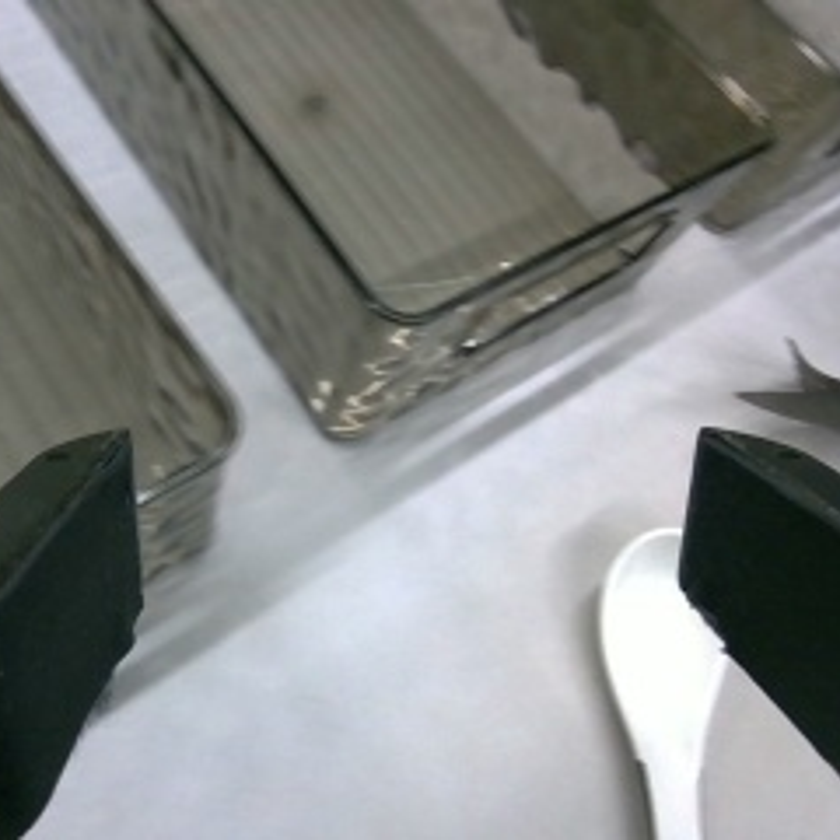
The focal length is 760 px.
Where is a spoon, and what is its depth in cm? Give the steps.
Location: (659, 642)
Edge pixels: (630, 545), (699, 780)
Size in pixels = sqrt((699 - 630)^2 + (780 - 545)^2) = 245 px
Physical size: about 7.2 cm
Depth = focal length * physical size / size in pixels = 760 * 7.2 / 245 = 22.3 cm
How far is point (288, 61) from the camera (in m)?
0.310
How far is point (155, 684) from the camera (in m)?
0.205
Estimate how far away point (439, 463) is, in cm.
24.9
